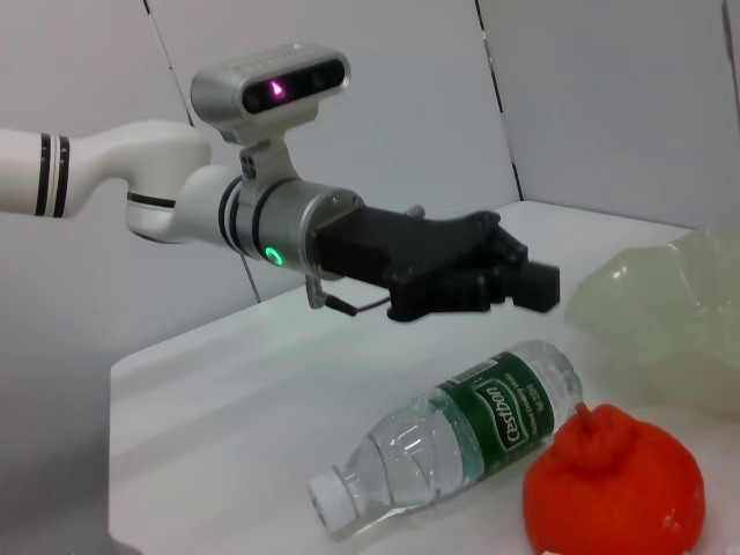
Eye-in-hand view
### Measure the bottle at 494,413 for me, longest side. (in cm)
17.6 cm.

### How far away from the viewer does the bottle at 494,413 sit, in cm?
41.1 cm.

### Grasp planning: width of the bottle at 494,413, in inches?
2.2 in.

